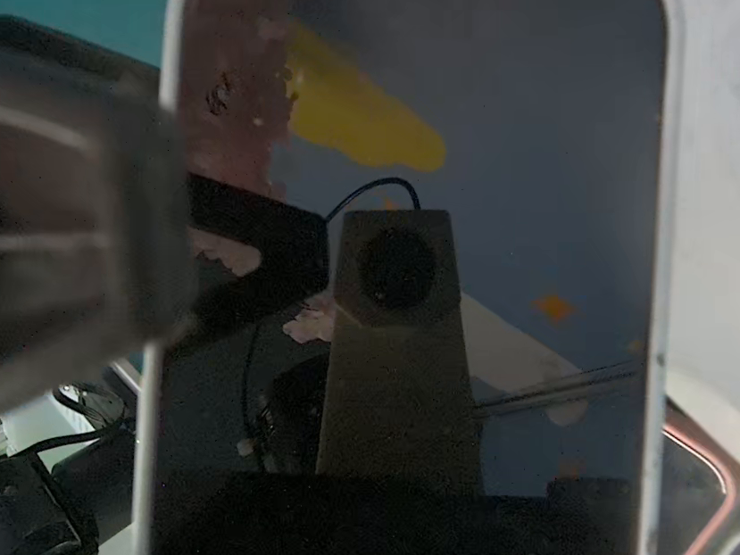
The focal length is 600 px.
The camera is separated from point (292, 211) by 0.075 m.
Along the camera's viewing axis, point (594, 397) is 0.076 m out.
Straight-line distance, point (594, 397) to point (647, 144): 0.030 m.
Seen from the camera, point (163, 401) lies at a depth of 0.076 m.
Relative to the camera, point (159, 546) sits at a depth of 0.076 m.
